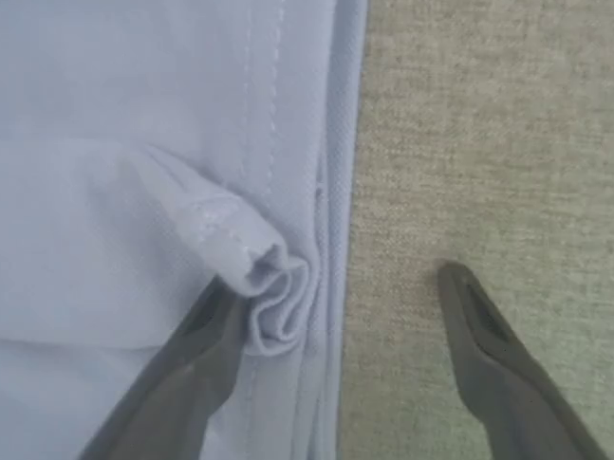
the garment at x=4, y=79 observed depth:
117 mm
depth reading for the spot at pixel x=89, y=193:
112 mm
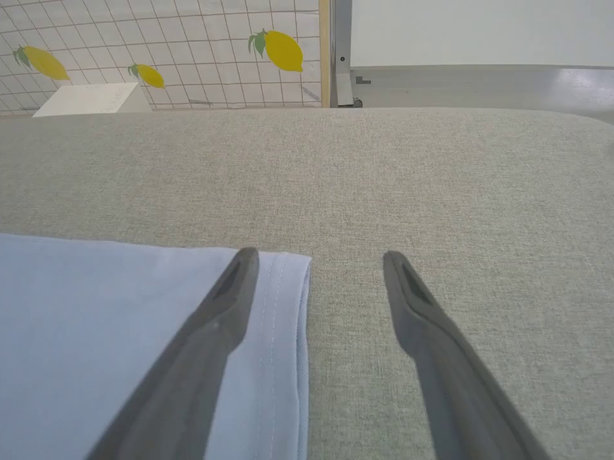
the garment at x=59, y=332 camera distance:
168 mm
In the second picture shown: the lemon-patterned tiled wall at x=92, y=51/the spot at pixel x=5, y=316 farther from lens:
the lemon-patterned tiled wall at x=92, y=51
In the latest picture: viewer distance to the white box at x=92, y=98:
760 mm
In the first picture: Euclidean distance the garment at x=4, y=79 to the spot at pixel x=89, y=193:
37 mm
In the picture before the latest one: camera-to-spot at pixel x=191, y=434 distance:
75 mm
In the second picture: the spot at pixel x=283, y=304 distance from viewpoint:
170 mm
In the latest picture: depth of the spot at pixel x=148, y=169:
250 mm
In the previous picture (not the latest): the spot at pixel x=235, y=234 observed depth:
94 mm
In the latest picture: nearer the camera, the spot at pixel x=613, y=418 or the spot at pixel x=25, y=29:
the spot at pixel x=613, y=418
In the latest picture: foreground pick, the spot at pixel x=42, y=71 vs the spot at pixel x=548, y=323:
the spot at pixel x=548, y=323
